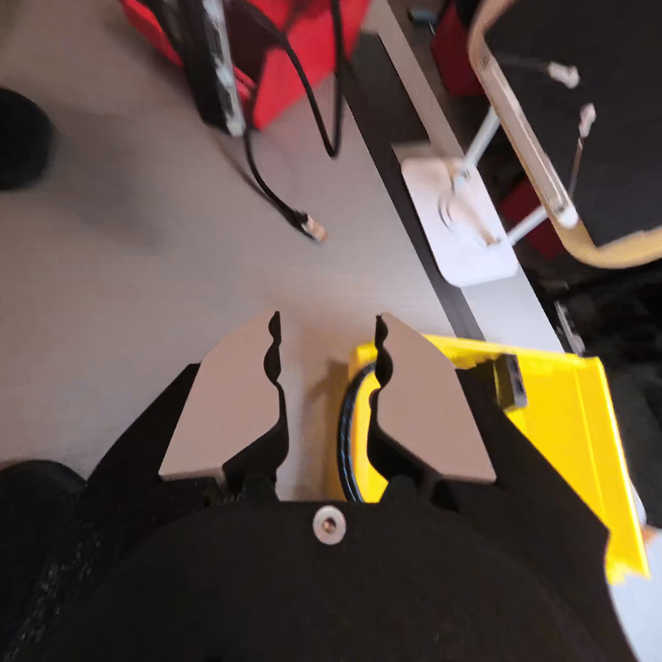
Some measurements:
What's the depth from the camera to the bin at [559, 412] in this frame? Roughly 36.3 cm.
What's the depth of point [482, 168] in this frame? Roughly 164.5 cm.
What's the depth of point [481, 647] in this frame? Roughly 3.8 cm.
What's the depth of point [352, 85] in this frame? Roughly 48.5 cm.
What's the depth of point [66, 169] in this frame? Roughly 32.1 cm.
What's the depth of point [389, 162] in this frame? Roughly 46.4 cm.
